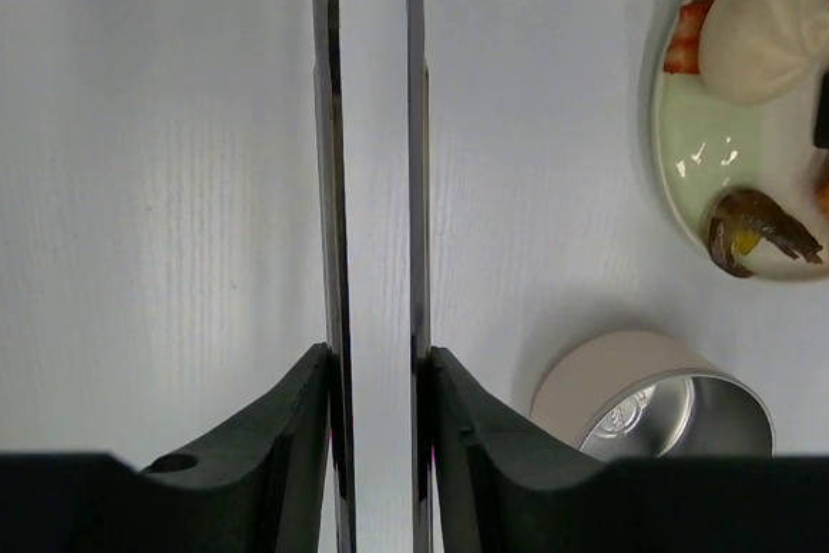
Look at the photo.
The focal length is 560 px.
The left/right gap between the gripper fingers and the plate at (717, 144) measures 17.4 centimeters to the right.
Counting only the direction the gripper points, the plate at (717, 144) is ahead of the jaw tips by 16.6 centimeters.
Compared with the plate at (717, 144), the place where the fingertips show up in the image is lower.
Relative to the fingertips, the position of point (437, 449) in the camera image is lower.
